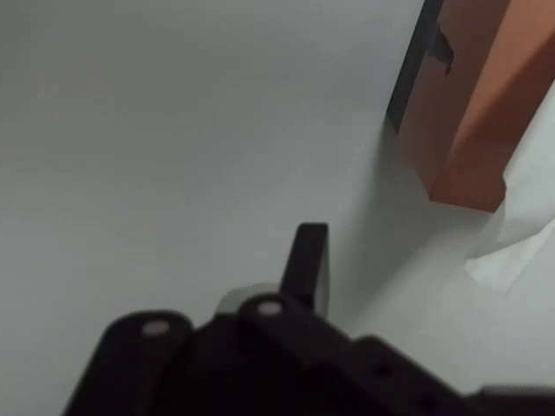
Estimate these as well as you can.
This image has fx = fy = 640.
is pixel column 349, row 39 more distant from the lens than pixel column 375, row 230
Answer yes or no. No.
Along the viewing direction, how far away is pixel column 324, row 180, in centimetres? Roughly 46.7 centimetres.
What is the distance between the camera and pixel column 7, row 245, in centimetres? Estimated at 48.1 centimetres.
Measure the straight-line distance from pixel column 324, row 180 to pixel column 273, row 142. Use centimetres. My estimate is 4.8 centimetres.
